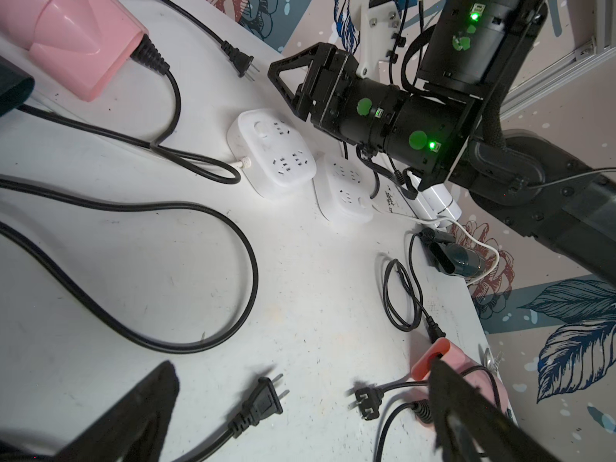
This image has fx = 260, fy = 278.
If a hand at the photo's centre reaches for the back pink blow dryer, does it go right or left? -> Left.
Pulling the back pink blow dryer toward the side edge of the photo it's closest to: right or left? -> Left.
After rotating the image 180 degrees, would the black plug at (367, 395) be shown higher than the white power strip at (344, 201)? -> Yes.
